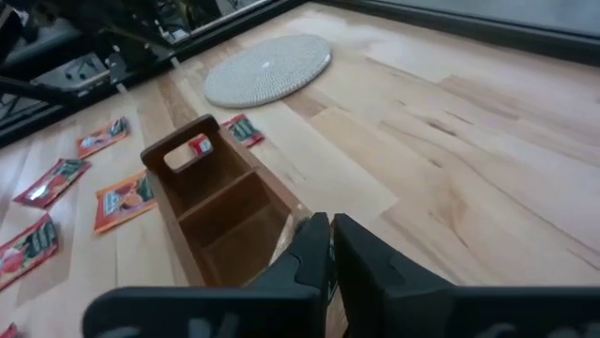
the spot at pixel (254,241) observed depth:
22.7 cm.
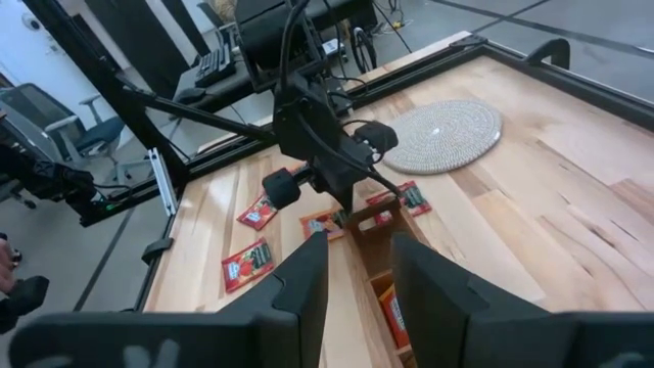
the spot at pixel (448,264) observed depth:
8.1 cm.
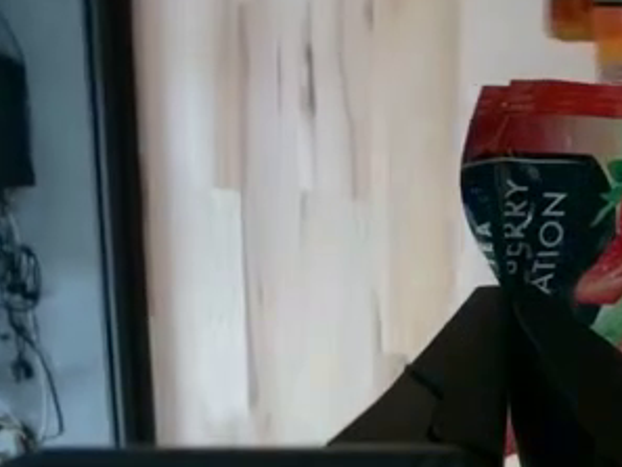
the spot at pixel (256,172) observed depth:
33.5 cm.
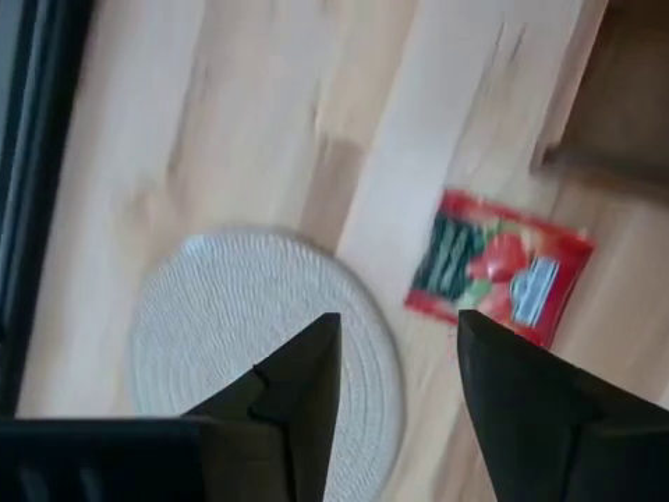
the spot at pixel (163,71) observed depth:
29.8 cm.
